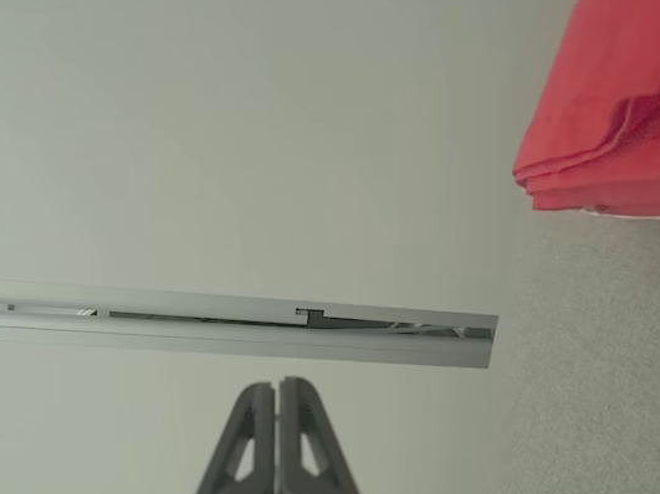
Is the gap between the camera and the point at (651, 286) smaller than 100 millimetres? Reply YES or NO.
NO
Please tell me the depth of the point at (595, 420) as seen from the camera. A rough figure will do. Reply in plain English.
Relative to the camera, the point at (595, 420) sits at a depth of 285 millimetres.
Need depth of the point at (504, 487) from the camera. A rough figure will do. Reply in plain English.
Looking through the camera, the point at (504, 487) is about 389 millimetres away.
